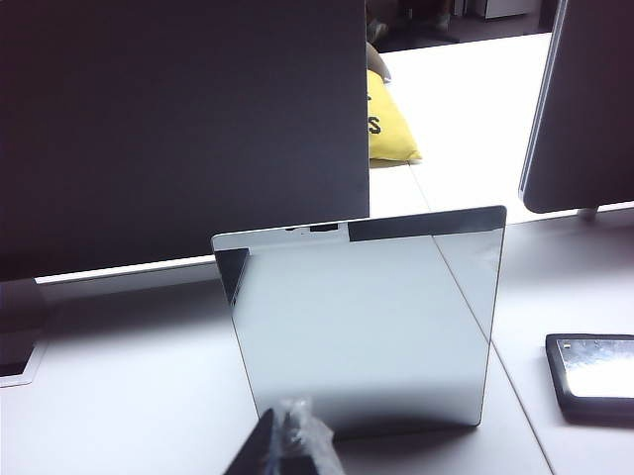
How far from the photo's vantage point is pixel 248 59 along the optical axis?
0.44 m

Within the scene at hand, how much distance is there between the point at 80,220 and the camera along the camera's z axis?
0.55m

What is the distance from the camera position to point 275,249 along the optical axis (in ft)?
0.99

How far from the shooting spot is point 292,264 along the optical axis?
1.015 feet

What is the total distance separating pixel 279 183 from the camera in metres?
0.53

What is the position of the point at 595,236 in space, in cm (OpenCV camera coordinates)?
(36.0, 0.0, 59.8)

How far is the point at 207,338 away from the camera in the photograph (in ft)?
1.73

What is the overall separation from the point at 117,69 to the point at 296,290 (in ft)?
0.98

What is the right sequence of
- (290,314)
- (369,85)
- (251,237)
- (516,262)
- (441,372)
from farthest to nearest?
(369,85), (516,262), (441,372), (290,314), (251,237)

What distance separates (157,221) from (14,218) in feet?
0.55

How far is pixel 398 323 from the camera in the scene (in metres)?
0.34

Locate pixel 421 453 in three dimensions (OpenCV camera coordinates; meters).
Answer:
(0.088, 0.195, 0.404)

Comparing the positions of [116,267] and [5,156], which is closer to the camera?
[5,156]

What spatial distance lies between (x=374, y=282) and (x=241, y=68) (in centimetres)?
26.4

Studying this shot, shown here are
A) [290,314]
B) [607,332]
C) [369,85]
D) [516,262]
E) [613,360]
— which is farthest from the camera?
[369,85]

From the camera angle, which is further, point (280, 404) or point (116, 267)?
point (116, 267)

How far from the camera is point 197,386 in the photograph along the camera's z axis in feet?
1.57

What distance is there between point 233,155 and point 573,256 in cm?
43.8

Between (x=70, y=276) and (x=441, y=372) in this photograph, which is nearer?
(x=441, y=372)

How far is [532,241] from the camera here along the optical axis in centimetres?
59.9

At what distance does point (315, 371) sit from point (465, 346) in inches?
4.78

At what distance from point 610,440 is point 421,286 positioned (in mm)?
243

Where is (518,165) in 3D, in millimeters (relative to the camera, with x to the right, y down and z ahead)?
(321, -116, 742)
